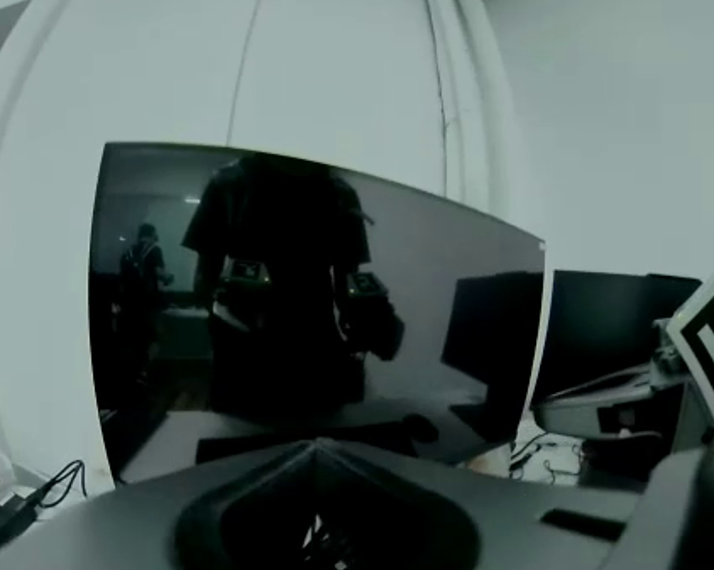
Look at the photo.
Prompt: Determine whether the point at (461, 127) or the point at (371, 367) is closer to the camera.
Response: Going with the point at (371, 367).

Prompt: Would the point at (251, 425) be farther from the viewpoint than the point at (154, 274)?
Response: yes

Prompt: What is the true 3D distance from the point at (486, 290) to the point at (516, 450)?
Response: Close to 473 millimeters.

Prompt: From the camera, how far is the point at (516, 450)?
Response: 507 millimeters or so.

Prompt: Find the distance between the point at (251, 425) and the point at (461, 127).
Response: Straight line: 711 millimeters.

